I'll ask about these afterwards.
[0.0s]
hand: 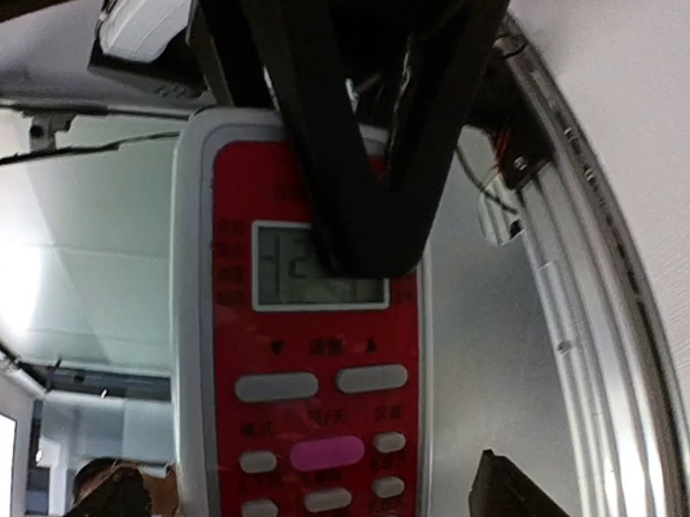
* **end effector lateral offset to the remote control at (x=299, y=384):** 0.001 meters left.
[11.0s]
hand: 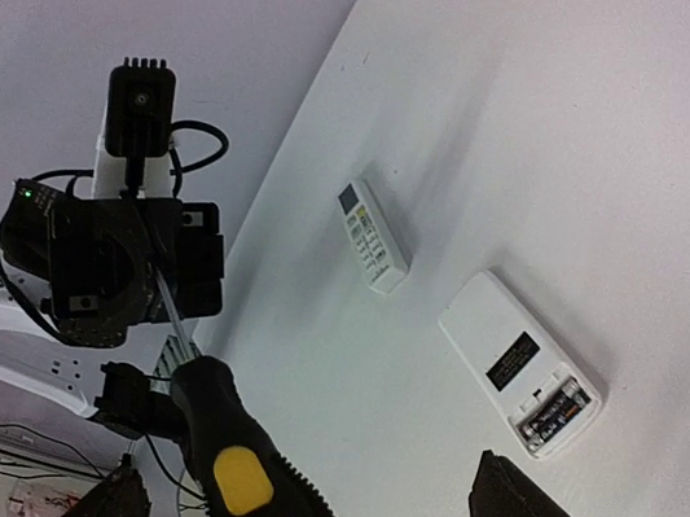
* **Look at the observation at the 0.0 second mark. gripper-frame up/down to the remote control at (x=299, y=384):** 0.035 meters up.
